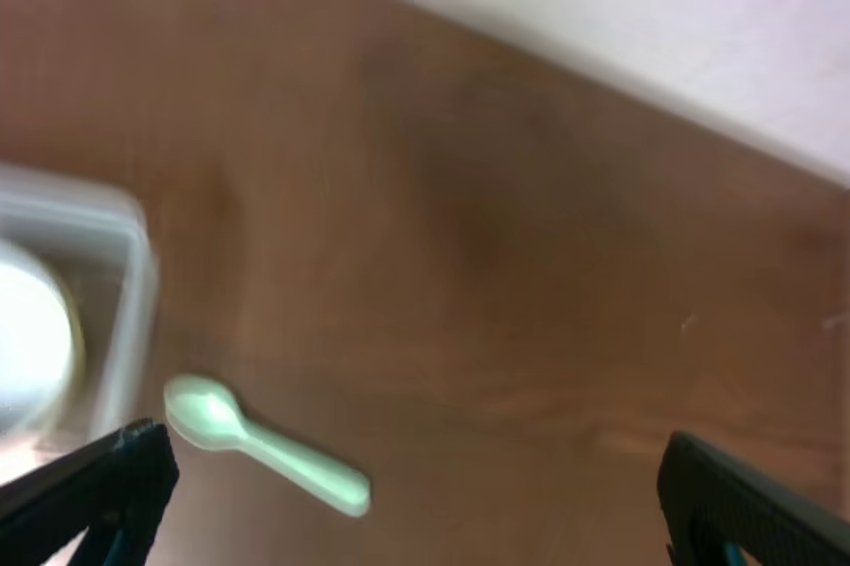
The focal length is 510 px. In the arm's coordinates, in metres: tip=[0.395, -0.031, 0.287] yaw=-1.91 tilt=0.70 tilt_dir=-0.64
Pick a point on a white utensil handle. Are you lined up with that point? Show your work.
White utensil handle: at (336, 481)
Spot straight below the gripper: (310, 420)
Offset right in the image ≈ 0.020 m
Offset up in the image ≈ -0.043 m
Image right, in the arm's axes = (cos(yaw), sin(yaw)) = (cos(-1.91), sin(-1.91)) = (-0.333, -0.943)
Image up, in the arm's axes = (-sin(yaw), cos(yaw)) = (0.943, -0.333)
Move = offset right · image right + offset up · image up = 0.020 · (-0.333, -0.943) + (-0.043) · (0.943, -0.333) = (-0.047, -0.005) m
Target = tip + move = (0.395, -0.031) + (-0.047, -0.005) = (0.348, -0.036) m
Distance to move = √((-0.047)² + (-0.005)²) = 0.047 m
Lined up (within 0.02 m)? 0.047 ≥ 0.02, so no
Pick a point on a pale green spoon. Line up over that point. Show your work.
Pale green spoon: at (205, 417)
Spot straight below the gripper: (310, 420)
Offset right in the image ≈ -0.072 m
Offset up in the image ≈ 0.001 m
Image right, in the arm's axes = (cos(yaw), sin(yaw)) = (cos(-1.91), sin(-1.91)) = (-0.333, -0.943)
Image up, in the arm's axes = (-sin(yaw), cos(yaw)) = (0.943, -0.333)
Move = offset right · image right + offset up · image up = -0.072 · (-0.333, -0.943) + 0.001 · (0.943, -0.333) = (0.025, 0.068) m
Target = tip + move = (0.395, -0.031) + (0.025, 0.068) = (0.420, 0.037) m
Distance to move = √(0.025² + 0.068²) = 0.072 m
Lined up to begin with (within 0.02 m)? 0.072 ≥ 0.02, so no
